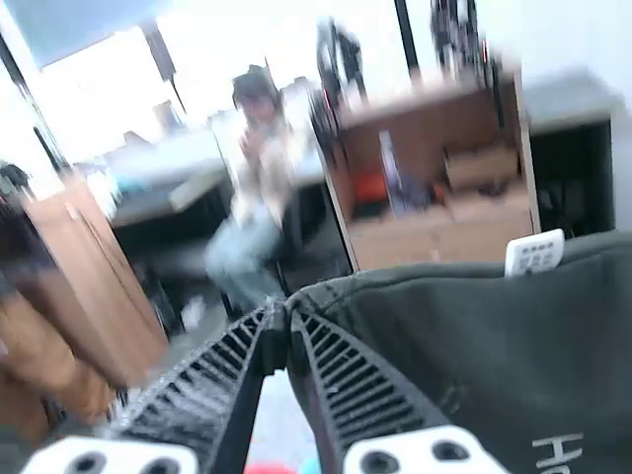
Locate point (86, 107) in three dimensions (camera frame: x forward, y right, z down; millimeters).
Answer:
(2626, -1271, -737)

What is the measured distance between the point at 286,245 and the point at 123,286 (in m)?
0.758

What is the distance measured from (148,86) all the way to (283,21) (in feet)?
2.881

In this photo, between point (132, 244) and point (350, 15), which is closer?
point (350, 15)

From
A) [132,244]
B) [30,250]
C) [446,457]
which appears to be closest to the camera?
[446,457]

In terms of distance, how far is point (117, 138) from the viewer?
8.720ft

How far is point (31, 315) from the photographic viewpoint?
1.632 meters

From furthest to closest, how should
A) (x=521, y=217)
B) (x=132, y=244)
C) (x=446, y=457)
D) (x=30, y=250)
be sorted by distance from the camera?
(x=132, y=244) → (x=30, y=250) → (x=521, y=217) → (x=446, y=457)

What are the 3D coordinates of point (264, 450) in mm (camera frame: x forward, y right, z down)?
(602, -55, 289)

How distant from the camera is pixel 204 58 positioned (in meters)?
2.300

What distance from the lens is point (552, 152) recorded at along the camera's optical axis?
1441mm

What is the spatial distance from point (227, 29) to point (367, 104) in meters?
1.095

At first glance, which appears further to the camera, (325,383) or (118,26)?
(118,26)

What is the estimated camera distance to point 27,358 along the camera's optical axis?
63.09 inches

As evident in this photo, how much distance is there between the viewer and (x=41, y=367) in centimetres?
163.7

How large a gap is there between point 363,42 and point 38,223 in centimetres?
139.8

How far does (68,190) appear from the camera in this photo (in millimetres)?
1827

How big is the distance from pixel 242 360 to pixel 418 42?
1.699 metres

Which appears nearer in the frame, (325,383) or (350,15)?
(325,383)

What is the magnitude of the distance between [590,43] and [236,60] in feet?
4.974

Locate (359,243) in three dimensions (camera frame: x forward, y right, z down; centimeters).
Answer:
(145.2, 17.7, 3.1)

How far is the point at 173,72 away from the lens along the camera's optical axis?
2393 mm

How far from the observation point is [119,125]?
2.616m
